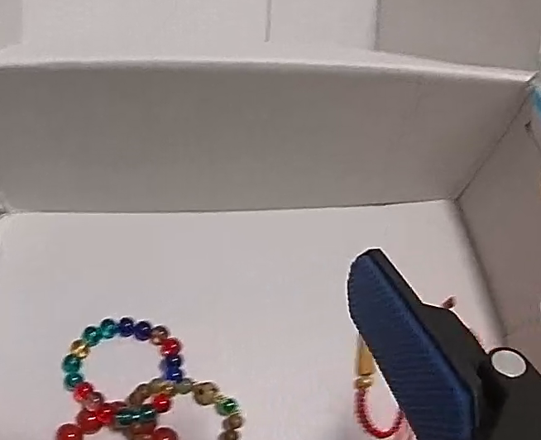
Input: Please identify which of the point at (207, 155) and the point at (236, 86) is nearest the camera.
Output: the point at (236, 86)
Input: Estimate the distance between the camera and the point at (50, 117).
Output: 8.9 inches
Input: checking depth order, the point at (295, 166) or the point at (55, 168) nearer the camera?
Output: the point at (55, 168)
Input: I want to know how far the point at (82, 428) is from the camera.
Output: 8.9 inches
Input: depth of the point at (146, 199)
Output: 11.7 inches
Input: Can you measure the point at (82, 428) to the point at (295, 166)?
Output: 7.3 inches
